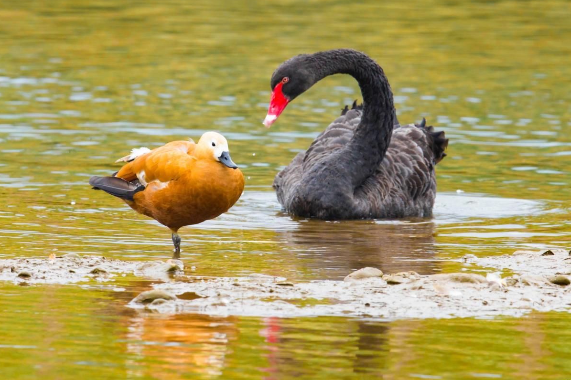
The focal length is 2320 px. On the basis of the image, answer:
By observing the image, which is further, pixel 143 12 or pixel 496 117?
pixel 143 12

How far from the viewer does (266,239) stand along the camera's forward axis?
19204 mm

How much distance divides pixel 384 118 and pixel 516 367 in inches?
466

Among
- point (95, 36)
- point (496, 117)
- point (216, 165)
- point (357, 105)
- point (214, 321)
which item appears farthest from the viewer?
point (95, 36)

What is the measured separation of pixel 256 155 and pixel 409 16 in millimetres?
25252

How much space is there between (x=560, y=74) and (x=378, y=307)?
2489 centimetres

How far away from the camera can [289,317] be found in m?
13.1

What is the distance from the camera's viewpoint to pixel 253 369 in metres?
11.2

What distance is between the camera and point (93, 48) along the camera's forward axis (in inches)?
1688

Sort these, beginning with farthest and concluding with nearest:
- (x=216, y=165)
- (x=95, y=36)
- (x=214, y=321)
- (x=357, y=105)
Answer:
1. (x=95, y=36)
2. (x=357, y=105)
3. (x=216, y=165)
4. (x=214, y=321)

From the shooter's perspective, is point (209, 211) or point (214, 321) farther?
point (209, 211)

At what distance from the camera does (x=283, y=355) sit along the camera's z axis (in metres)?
11.6

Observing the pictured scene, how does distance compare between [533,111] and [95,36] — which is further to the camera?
[95,36]

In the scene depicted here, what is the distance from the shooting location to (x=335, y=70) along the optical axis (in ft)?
75.3

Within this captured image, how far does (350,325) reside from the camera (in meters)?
12.8

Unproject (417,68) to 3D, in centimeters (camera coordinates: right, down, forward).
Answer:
(223, -206, 3918)

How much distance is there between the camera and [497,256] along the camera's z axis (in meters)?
17.4

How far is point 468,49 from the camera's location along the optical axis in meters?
43.8

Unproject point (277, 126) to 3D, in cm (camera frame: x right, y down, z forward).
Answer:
(-10, -83, 3048)

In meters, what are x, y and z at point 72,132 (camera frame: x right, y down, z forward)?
(-2.65, -0.72, 28.89)

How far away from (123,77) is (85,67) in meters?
2.10

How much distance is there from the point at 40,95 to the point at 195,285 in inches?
764

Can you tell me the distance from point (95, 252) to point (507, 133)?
12.6 metres
